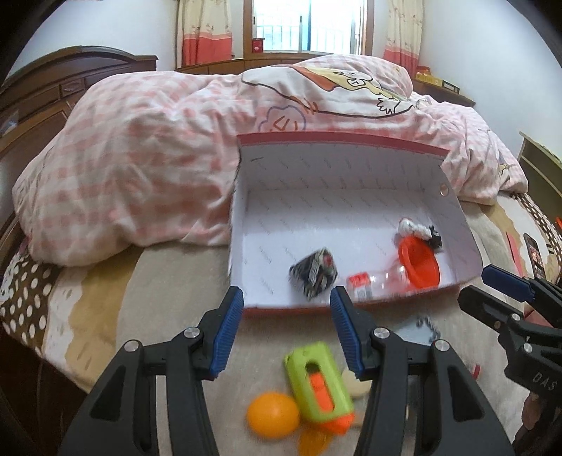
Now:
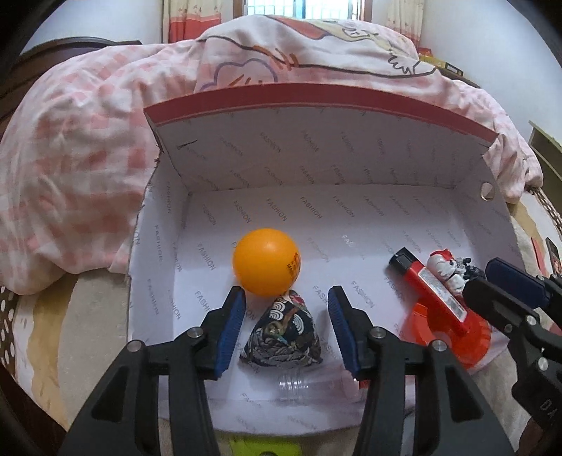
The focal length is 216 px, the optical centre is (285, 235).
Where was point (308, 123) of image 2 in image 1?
[327, 152]
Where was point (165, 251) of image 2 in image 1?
[241, 221]
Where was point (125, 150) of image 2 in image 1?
[209, 157]
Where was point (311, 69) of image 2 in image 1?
[326, 114]
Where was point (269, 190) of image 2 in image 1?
[300, 191]
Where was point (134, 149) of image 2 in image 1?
[215, 158]
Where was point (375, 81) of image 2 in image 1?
[366, 121]
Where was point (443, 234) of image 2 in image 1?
[412, 219]
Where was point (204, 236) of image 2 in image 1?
[262, 216]
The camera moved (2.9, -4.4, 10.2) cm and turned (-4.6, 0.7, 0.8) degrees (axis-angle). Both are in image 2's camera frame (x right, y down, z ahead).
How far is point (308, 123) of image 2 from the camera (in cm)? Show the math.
Same point in image 1: (327, 152)
Lens distortion: too large to triangulate
Depth ≈ 12.1 cm
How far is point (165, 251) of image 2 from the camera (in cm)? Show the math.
Same point in image 1: (241, 221)
Lens distortion: too large to triangulate
Depth ≈ 12.9 cm
